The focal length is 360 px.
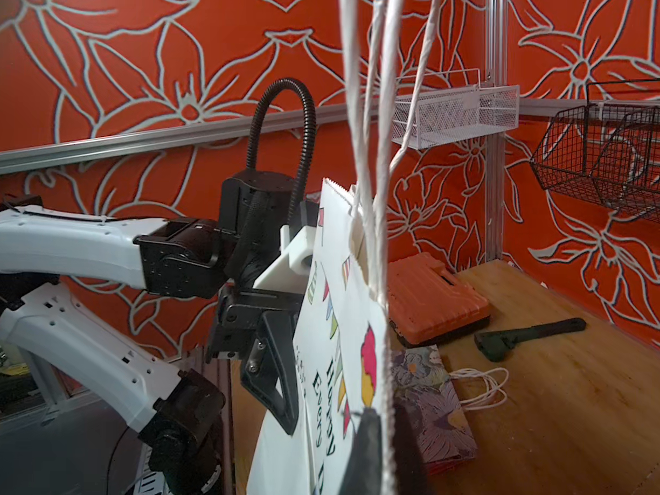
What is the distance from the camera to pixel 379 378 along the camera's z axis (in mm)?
84

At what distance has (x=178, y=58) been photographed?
660 millimetres

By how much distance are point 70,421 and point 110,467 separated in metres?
0.160

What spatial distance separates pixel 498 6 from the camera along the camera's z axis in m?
0.751

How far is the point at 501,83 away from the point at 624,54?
0.291m

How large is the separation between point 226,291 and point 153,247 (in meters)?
0.136

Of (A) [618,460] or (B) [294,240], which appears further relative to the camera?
(A) [618,460]

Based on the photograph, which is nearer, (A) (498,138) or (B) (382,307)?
(B) (382,307)

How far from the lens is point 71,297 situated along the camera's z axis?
49.3cm

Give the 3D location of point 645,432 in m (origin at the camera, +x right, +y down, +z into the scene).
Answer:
(0.449, 0.246, 0.469)

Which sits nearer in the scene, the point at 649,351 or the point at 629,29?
the point at 629,29

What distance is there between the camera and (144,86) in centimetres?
66.3

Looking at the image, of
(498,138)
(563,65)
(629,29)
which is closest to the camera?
(629,29)

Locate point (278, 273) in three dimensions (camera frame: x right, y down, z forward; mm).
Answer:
(-38, 18, 301)

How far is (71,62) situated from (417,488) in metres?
0.772

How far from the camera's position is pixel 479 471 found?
482 mm

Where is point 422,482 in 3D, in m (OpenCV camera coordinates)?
(0.018, 0.041, 0.069)

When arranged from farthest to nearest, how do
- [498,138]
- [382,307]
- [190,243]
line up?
[498,138] → [190,243] → [382,307]

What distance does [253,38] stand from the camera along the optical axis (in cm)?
67.6

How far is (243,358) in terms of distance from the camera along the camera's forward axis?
31.5cm

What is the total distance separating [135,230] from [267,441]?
0.797 ft

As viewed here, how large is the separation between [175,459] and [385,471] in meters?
0.518

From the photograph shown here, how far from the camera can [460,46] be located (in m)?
0.780
